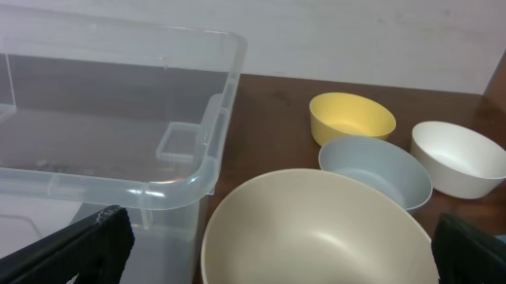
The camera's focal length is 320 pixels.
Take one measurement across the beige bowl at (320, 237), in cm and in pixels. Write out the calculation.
True size ≈ 16.7 cm
Edges: (205, 232), (425, 232)
Apparent size = 425 - 205 = 220 px
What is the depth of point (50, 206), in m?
0.16
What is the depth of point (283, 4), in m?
0.52
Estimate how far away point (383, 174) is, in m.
0.39
